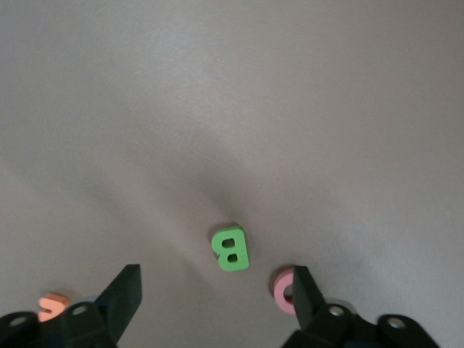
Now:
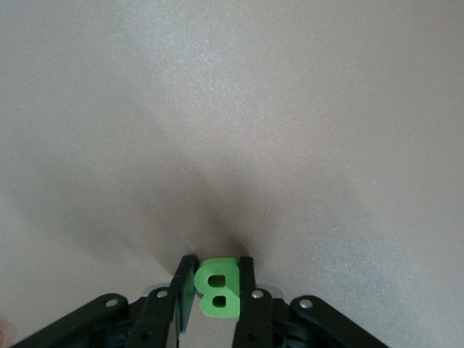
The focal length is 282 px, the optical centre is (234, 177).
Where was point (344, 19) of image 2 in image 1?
[297, 44]
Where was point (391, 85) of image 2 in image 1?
[337, 87]
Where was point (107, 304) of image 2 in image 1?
on the gripper
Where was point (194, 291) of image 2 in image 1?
[210, 252]
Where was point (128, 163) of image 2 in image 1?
[153, 163]
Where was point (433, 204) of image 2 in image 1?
[379, 170]
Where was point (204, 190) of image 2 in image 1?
[210, 177]
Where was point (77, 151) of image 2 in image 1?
[114, 158]
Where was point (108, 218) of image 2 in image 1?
[141, 206]
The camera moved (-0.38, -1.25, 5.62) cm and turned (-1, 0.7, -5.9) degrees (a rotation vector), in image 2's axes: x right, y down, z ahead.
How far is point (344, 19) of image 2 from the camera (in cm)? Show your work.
Match in image 1: (297, 44)
Lens distortion: small
Corrected for the turn = (297, 44) rotated by (1, -0.7, 5.9) degrees = (308, 45)
Disparity in x = 308 - 344 = -36 px
Pixels from centre = 308 - 234 = 74 px
Depth = (focal length × move right - pixels from centre × move ahead) / disparity = (282 × (-0.38) - 74 × 5.62) / (-36) = (-107.16 - 415.88) / (-36) = -523.04 / (-36) = 14.5 cm
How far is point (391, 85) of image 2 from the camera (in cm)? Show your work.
Match in image 1: (337, 87)
Lens distortion: small
Corrected for the turn = (337, 87) rotated by (1, -0.7, 5.9) degrees = (343, 93)
Disparity in x = 343 - 391 = -48 px
Pixels from centre = 343 - 234 = 109 px
Depth = (focal length × move right - pixels from centre × move ahead) / disparity = (282 × (-0.38) - 109 × 5.62) / (-48) = (-107.16 - 612.58) / (-48) = -719.74 / (-48) = 15.0 cm
